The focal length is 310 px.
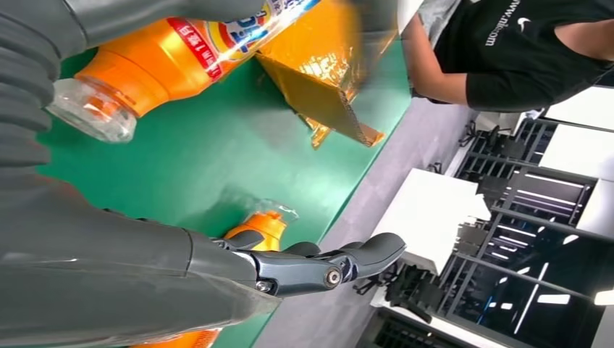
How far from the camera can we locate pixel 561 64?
758 mm

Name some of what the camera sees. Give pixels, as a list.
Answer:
- bottle (182, 58)

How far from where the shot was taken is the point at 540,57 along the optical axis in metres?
0.768
